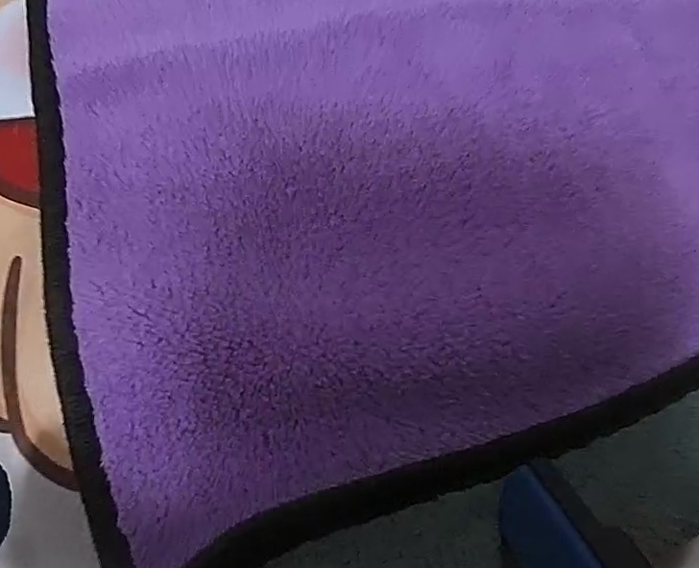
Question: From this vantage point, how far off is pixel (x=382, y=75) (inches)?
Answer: Its depth is about 6 in.

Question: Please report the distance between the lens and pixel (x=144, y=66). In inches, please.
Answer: It's 6 in away.

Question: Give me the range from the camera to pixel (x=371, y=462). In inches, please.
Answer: Pixel (x=371, y=462) sits about 5 in away.

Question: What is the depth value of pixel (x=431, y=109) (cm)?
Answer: It's roughly 15 cm from the lens.

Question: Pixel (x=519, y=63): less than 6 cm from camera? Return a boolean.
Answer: False

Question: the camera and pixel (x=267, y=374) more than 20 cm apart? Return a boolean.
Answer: False

